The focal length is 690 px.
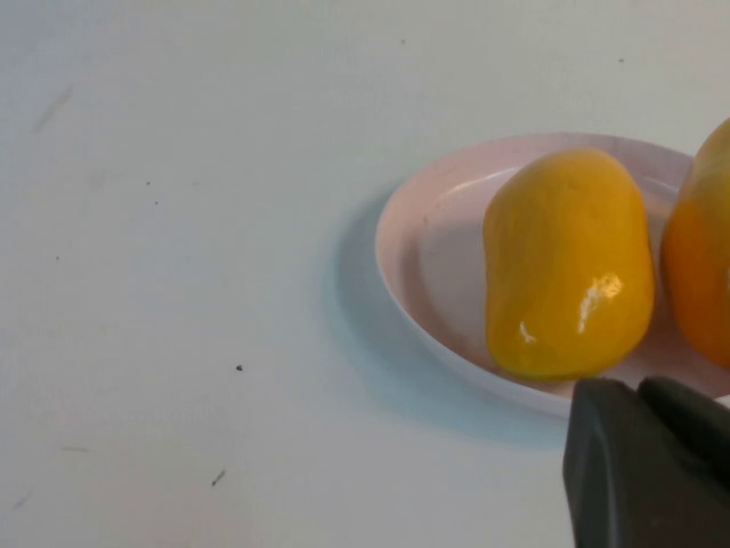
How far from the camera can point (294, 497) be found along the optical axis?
0.243 metres

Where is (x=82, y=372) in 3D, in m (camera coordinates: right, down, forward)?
(-0.116, 0.035, 0.290)

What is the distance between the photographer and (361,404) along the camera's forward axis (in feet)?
0.892

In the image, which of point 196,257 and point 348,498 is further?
point 196,257

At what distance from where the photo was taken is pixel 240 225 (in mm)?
363

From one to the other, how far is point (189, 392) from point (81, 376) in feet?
0.157

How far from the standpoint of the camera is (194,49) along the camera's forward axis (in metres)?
0.533

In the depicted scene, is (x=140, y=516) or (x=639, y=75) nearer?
(x=140, y=516)

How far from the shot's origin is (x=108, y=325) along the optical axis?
1.020 feet

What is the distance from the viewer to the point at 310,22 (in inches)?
22.22

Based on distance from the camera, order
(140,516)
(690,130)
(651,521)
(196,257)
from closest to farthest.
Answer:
(651,521) < (140,516) < (196,257) < (690,130)

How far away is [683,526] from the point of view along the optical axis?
0.227 ft

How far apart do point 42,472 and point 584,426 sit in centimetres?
22.0

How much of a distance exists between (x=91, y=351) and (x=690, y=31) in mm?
479

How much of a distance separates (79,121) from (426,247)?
0.850 feet

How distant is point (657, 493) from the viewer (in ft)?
0.250

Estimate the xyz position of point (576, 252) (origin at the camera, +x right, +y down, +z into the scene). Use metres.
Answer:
(0.077, -0.013, 0.249)

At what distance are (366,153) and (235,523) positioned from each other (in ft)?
0.794

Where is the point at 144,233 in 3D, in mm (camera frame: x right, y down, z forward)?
(-112, -29, 361)

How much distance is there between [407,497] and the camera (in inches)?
9.49

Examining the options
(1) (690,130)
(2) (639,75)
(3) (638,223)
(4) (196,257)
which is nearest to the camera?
(3) (638,223)

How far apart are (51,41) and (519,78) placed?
0.367 metres

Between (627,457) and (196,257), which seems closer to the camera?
(627,457)
